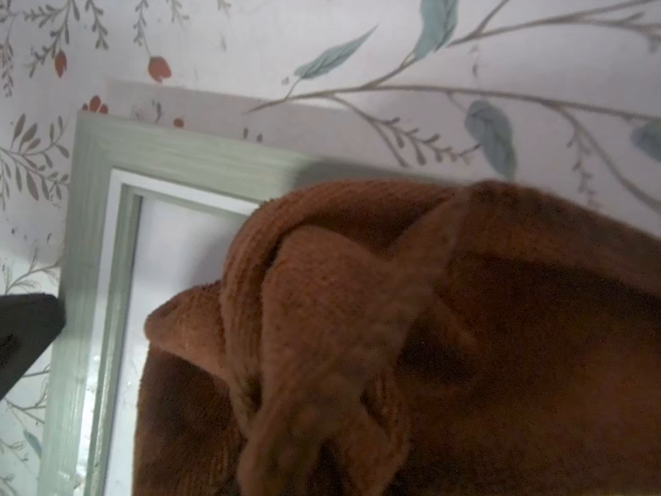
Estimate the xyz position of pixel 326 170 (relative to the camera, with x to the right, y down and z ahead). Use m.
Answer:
(-0.002, -0.024, 0.114)

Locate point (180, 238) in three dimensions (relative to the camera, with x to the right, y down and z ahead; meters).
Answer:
(-0.059, -0.004, 0.132)

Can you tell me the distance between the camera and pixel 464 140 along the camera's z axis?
106 mm

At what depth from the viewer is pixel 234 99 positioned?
0.124m

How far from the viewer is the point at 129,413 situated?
0.472 feet

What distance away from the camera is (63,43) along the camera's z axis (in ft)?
0.474

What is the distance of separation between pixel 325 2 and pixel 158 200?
0.092 metres

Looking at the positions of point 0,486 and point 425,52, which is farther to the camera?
point 0,486

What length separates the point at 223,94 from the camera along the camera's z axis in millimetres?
125

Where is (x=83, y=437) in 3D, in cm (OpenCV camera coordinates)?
(-10.9, 7.7, 14.8)

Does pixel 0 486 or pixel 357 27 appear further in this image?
pixel 0 486

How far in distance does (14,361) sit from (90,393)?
0.143ft

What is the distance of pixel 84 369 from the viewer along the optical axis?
146mm

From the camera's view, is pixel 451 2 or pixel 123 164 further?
pixel 123 164

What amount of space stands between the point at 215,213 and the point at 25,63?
5.07 inches

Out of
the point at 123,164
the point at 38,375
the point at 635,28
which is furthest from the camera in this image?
the point at 38,375

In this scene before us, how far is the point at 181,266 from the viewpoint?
0.132 metres

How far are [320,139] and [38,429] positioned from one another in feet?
0.654

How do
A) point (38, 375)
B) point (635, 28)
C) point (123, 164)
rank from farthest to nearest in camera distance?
point (38, 375), point (123, 164), point (635, 28)

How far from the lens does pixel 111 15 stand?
13.6 centimetres

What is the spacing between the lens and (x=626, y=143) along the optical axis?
9.6 cm
